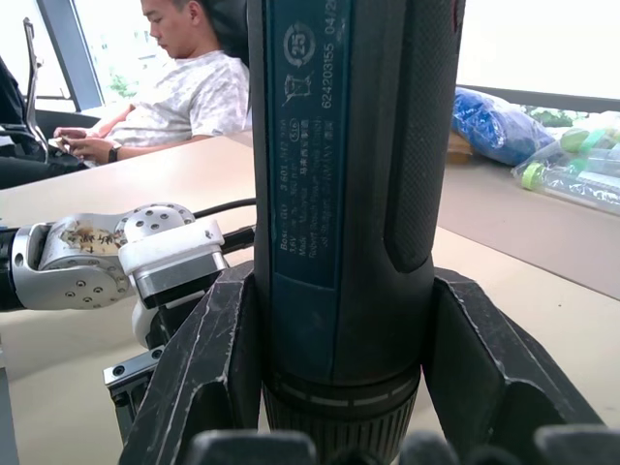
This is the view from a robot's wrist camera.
Question: In terms of distance to the camera, which is greater: the spot at [553, 122] or the screwdriver located at [338, 193]? Tell me briefly.
Answer: The spot at [553, 122] is the more distant one.

Question: Guess how far the spot at [175, 118] is from the lens. Tell me briefly.
Answer: It's 113.8 cm away.

Question: How far back from the lens is the spot at [216, 283]? Tell me briefly.
Answer: Maybe 7.8 cm.

Question: Please tell me whether the spot at [431, 178] or the spot at [20, 274] is farther from the camera. Tell me briefly.
Answer: The more distant is the spot at [20, 274].

Question: Need depth of the spot at [327, 237] from the camera. Tell me briefly.
Answer: Its depth is about 6.4 cm.

Question: Does the spot at [277, 294] sit beyond the 14 cm mark from the camera?
Answer: no

Question: Give the 3D distance separating the screwdriver located at [338, 193] and the spot at [216, 283]. Tell me briefly.
Answer: That's roughly 3.4 cm.

